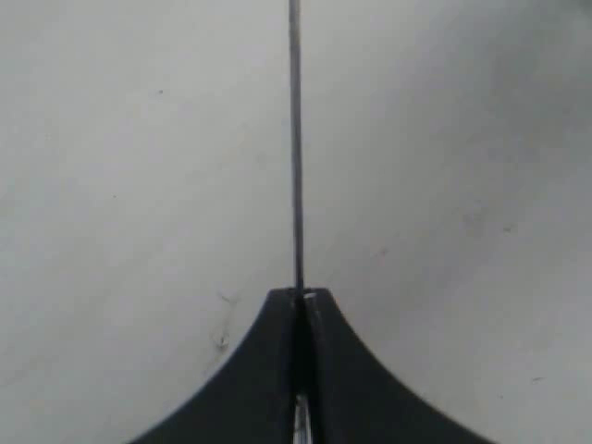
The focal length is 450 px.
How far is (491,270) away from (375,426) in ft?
0.528

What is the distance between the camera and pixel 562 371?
197 mm

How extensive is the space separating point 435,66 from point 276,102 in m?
0.076

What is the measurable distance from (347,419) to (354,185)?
15.6cm

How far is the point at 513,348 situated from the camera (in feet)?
0.657

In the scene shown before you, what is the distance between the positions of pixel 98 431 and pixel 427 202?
0.191m

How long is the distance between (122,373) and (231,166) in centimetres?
11.3

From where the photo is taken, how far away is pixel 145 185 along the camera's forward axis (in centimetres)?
22.7

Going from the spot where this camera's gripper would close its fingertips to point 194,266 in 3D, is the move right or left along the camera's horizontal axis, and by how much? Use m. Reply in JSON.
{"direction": "left", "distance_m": 0.050}

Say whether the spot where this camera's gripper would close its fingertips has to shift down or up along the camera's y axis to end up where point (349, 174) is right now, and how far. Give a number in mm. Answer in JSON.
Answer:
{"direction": "up", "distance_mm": 45}

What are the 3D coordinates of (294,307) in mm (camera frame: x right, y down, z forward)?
(0, 24, 103)

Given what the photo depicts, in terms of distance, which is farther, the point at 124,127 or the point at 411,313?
the point at 124,127

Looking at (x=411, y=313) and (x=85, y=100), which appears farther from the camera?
(x=85, y=100)

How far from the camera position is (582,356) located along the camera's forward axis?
0.197 metres

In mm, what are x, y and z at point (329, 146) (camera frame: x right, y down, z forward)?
(17, -26, 217)

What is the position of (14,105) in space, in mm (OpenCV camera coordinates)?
(-146, -50, 240)

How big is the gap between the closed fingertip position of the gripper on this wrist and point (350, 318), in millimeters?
96

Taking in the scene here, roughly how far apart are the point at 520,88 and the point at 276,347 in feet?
0.588

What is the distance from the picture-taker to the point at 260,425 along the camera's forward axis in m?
0.062

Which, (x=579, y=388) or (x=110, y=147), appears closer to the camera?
(x=579, y=388)

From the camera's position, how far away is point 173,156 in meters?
0.226

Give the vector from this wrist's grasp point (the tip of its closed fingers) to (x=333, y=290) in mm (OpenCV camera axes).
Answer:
(16, 10, 92)

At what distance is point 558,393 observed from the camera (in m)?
0.197

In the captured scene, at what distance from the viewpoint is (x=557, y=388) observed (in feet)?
0.646

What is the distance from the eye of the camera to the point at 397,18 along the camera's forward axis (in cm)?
21.7
